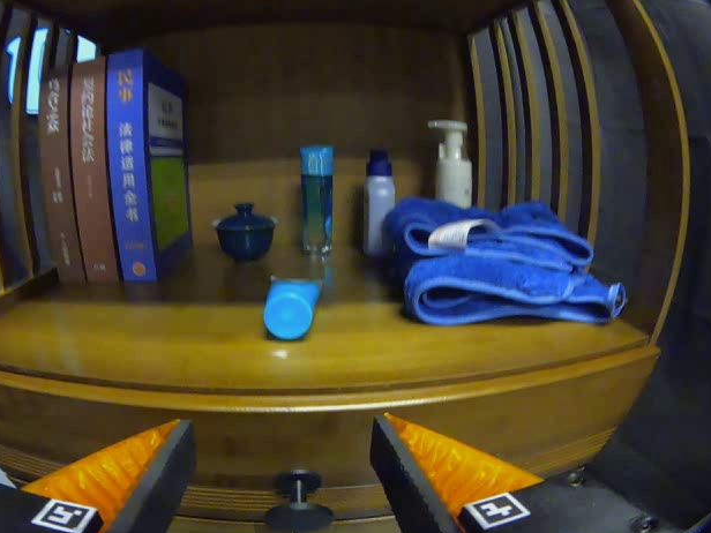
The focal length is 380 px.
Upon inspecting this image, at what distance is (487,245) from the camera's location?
26.2 centimetres

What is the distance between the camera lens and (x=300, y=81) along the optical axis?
0.451m

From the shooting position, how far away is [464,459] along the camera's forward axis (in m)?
0.103

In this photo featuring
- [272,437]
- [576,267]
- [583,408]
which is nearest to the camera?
[272,437]

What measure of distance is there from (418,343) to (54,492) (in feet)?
0.687

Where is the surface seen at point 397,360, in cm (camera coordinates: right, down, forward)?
(2.6, 6.1, 21.0)

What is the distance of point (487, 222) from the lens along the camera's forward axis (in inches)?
10.46

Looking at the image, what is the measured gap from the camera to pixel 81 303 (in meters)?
0.258

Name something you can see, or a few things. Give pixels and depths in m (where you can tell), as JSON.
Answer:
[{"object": "white bottle", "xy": [380, 202], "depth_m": 0.410}, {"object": "small dark blue lidded cup", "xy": [245, 231], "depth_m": 0.380}, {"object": "tall blue bottle", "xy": [317, 194], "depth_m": 0.404}, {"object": "blue tube", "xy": [291, 308], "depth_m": 0.222}, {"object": "pump bottle", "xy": [455, 163], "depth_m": 0.429}, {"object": "dark round knob", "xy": [297, 498]}]

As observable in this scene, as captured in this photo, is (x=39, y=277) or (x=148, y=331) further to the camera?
(x=39, y=277)

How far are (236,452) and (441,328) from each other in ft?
0.522

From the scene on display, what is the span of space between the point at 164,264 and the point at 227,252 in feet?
0.239

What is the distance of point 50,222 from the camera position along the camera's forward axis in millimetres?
286

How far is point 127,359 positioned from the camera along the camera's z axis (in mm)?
187

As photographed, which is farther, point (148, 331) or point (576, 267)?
point (576, 267)

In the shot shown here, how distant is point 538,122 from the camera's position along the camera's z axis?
0.358 metres

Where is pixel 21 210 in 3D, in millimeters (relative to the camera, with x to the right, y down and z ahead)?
(-305, -64, 246)

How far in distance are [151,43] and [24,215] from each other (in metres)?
0.349
